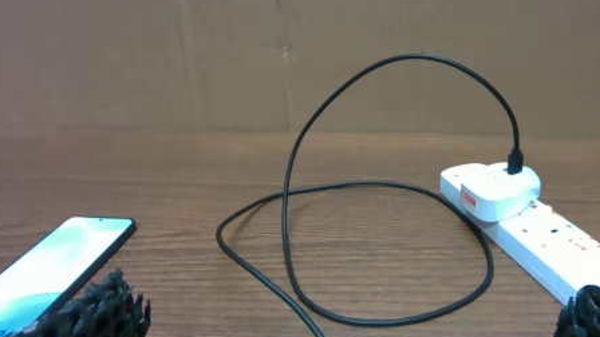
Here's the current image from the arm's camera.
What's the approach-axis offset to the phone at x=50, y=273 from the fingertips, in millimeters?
216 mm
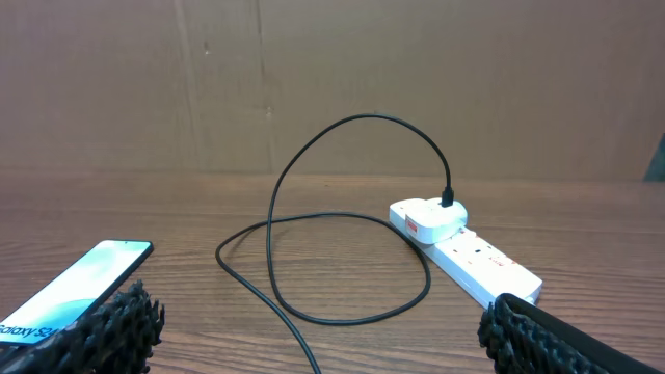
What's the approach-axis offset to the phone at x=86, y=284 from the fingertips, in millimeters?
216 mm
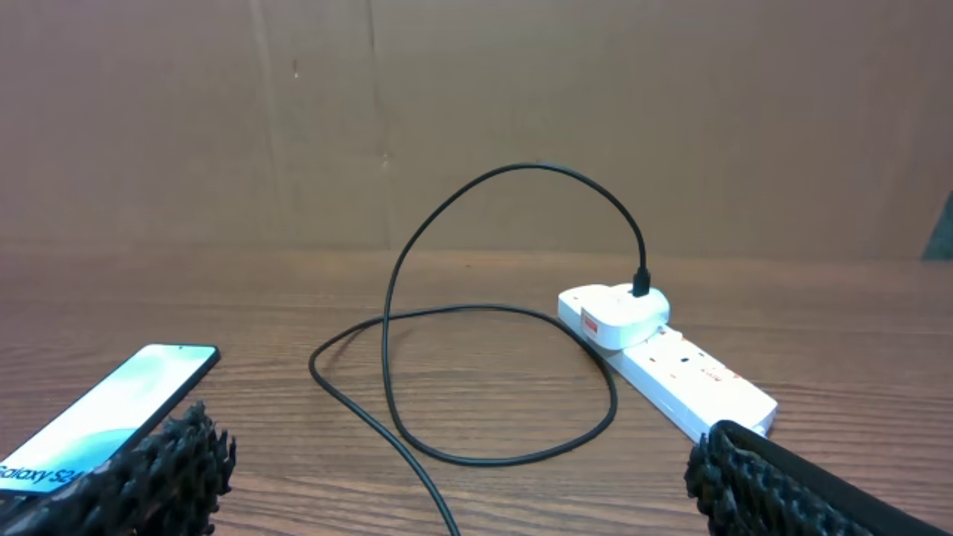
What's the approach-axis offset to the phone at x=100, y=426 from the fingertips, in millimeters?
196 mm
